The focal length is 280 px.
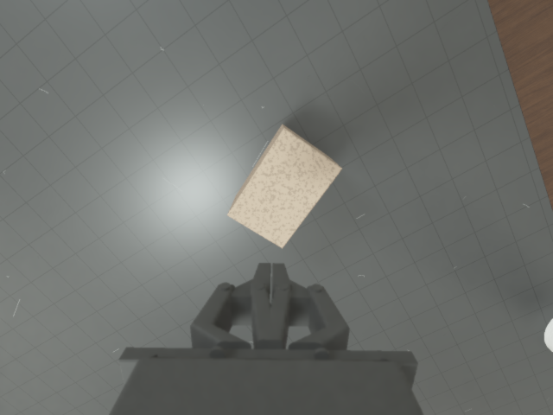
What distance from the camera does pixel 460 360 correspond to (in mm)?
398

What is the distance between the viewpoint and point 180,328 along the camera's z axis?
376 millimetres

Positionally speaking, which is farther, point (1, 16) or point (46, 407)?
point (46, 407)

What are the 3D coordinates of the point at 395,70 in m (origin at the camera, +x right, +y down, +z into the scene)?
(0.115, -0.133, 0.274)

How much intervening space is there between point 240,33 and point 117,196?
0.21 meters

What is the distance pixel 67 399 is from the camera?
418mm

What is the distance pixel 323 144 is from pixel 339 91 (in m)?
0.05

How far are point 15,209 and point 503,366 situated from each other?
662mm

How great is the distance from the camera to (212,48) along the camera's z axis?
267 mm

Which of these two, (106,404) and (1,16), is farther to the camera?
(106,404)

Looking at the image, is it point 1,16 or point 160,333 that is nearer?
point 1,16

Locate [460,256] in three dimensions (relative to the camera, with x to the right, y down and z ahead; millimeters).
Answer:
(223, 59, 342)

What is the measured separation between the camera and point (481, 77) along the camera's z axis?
0.28 meters

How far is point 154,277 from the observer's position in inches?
13.75

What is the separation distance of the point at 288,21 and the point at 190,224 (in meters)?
0.23

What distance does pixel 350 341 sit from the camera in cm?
38.5

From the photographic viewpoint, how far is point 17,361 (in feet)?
1.29
